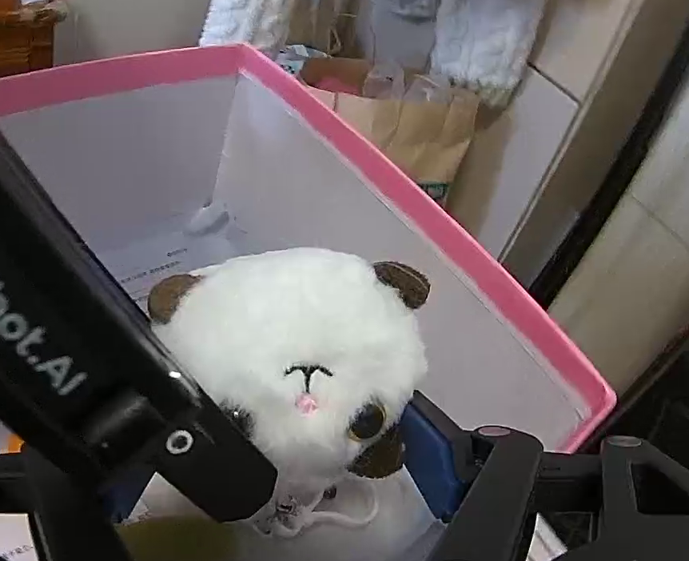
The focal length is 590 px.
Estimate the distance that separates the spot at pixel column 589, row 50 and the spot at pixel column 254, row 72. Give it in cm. ~88.3 centimetres
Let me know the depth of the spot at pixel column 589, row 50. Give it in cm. ~92.3 centimetres
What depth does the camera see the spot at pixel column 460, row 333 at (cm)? ~19.6 centimetres
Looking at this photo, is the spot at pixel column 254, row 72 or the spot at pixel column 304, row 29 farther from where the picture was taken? the spot at pixel column 304, row 29
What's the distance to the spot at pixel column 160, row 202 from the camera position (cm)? ~27.7 centimetres
